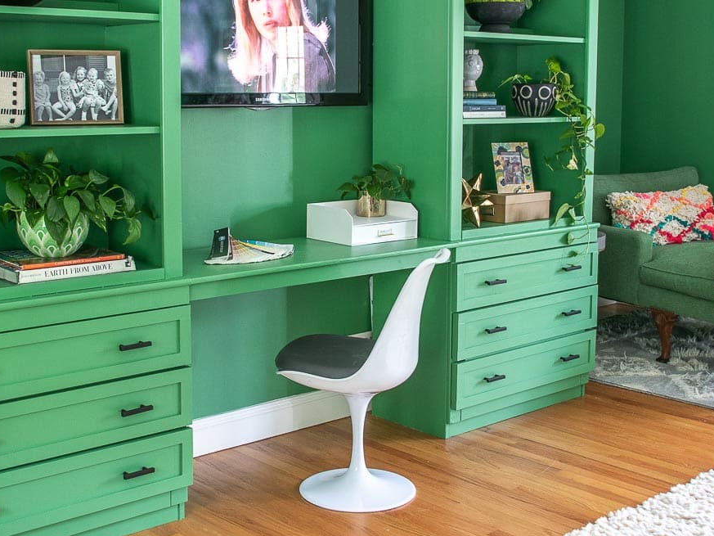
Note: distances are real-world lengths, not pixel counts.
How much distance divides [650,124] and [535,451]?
289 cm

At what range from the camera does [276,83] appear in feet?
11.7

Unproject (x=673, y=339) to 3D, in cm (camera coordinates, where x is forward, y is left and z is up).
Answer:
(529, -161, -36)

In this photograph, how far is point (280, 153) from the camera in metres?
3.73

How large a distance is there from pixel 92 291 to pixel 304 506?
3.25ft

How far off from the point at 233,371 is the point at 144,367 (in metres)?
0.81

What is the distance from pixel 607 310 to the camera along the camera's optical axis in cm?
577

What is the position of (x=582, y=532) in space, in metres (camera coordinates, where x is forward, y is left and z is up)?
(3.01, -0.65, -0.76)

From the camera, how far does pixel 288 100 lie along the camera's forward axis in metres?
3.60

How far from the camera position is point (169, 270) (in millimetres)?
2951

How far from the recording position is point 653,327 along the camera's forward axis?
5.54m

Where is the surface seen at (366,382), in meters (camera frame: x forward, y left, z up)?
(3.09, -0.03, -0.34)

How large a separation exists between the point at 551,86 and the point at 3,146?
2.19m

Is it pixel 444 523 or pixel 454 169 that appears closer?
pixel 444 523

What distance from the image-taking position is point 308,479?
337cm

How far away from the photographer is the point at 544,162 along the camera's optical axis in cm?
436

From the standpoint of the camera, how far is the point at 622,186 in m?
5.32

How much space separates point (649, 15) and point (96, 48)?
3817mm

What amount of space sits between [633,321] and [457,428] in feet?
7.05
